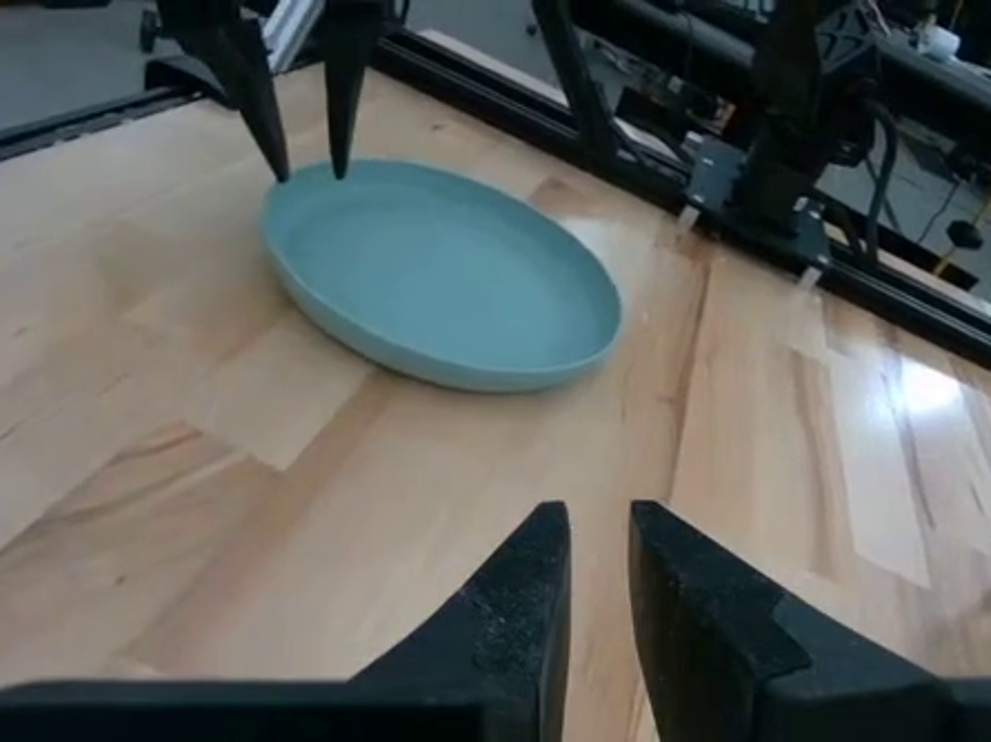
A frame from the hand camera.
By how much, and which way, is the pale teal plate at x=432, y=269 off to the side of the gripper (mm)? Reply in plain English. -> With respect to the gripper tips, the lateral displacement of the pale teal plate at x=432, y=269 is 68 mm left.
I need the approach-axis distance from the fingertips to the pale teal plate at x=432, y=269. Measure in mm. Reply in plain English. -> The approach-axis offset between the TCP and the pale teal plate at x=432, y=269 is 285 mm.
